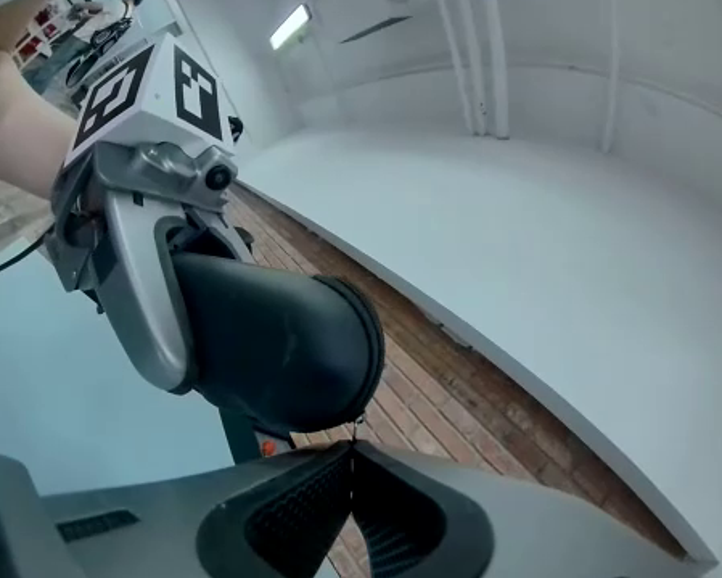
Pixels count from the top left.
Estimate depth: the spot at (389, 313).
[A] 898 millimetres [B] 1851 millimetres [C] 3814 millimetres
A
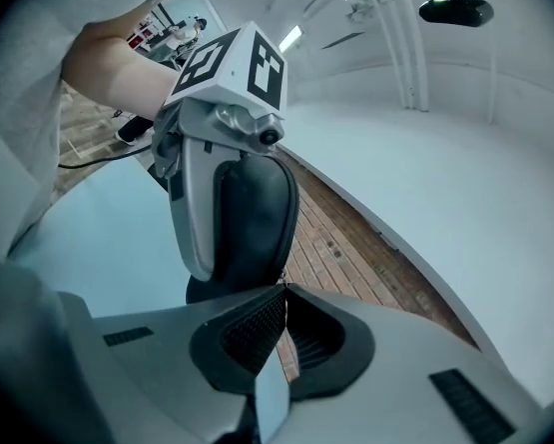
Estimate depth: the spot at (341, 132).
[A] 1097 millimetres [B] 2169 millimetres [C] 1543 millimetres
A
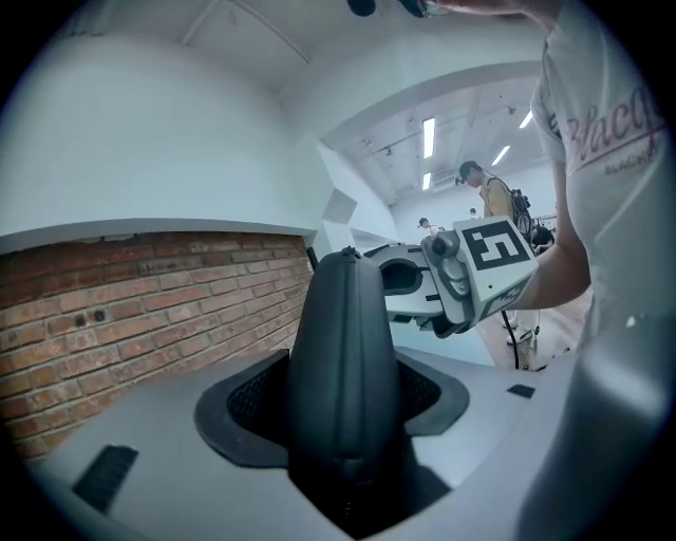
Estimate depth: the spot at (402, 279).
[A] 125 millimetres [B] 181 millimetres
B
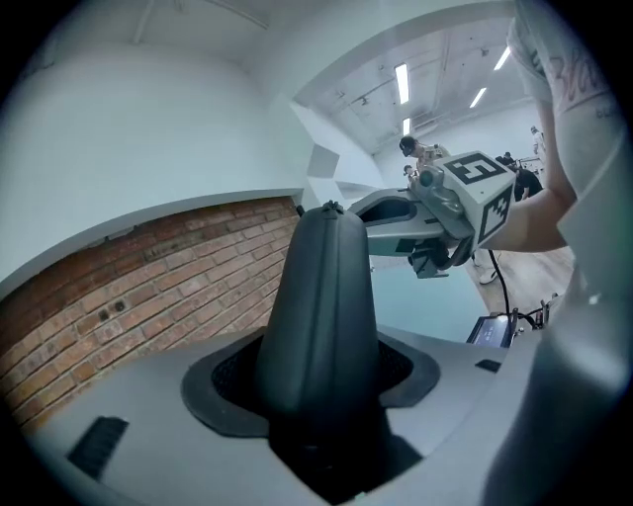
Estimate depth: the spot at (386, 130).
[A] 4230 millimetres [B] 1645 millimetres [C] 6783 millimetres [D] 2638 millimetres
D
